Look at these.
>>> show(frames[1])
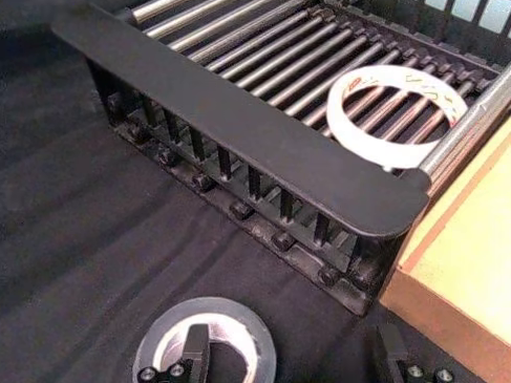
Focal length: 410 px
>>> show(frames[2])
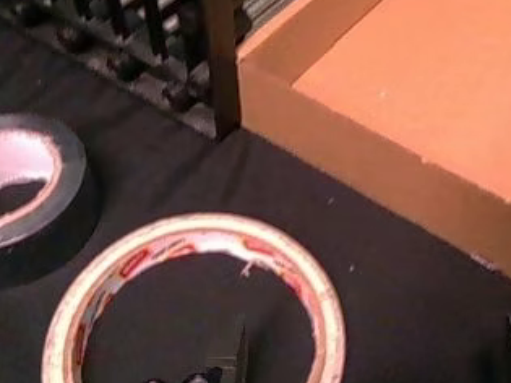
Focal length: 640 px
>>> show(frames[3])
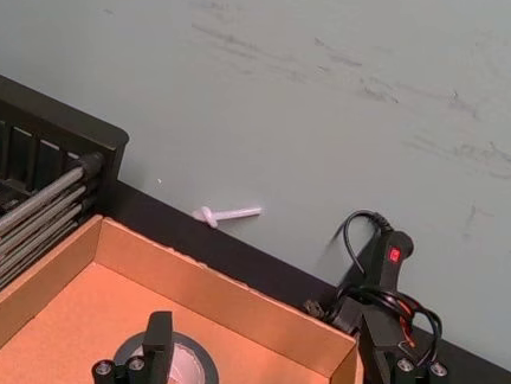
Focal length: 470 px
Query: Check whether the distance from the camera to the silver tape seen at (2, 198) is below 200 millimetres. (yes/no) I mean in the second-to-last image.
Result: no
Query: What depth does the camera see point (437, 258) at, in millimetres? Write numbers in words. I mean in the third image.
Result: three hundred eighty-four millimetres
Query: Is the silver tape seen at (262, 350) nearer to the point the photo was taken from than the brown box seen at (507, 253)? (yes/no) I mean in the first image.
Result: yes
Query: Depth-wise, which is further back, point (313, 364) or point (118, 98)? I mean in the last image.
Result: point (118, 98)
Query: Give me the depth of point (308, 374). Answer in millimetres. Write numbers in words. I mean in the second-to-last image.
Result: two hundred eight millimetres
